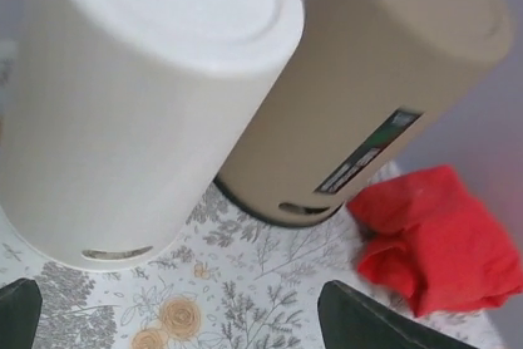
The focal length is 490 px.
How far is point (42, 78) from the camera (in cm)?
28.2
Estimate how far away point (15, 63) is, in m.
0.316
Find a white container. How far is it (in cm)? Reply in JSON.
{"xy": [163, 28], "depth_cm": 24.2}
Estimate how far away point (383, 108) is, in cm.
38.4
